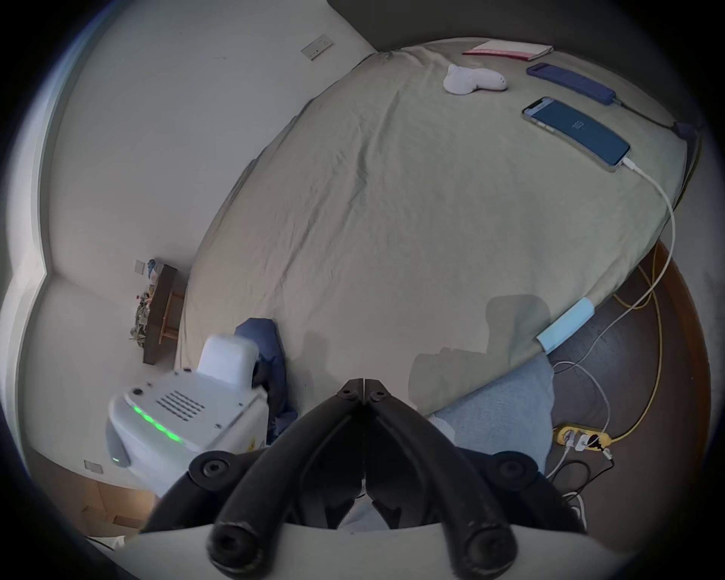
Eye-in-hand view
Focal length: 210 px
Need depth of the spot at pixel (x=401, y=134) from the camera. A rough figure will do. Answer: 29 cm
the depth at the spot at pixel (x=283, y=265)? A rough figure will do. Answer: 36 cm
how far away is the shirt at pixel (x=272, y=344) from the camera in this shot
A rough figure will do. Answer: 28 cm
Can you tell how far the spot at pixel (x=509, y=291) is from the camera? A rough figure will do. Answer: 14 cm
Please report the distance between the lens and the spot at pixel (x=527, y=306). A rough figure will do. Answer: 13 cm
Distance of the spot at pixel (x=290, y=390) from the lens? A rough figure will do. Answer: 25 cm
